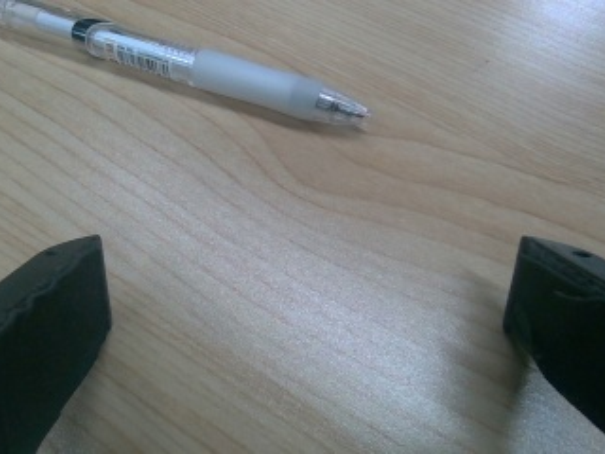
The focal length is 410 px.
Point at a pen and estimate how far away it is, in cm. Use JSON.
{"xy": [210, 70], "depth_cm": 12.2}
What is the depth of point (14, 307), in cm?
5.9
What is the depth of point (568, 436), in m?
0.086
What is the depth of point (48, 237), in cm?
10.8
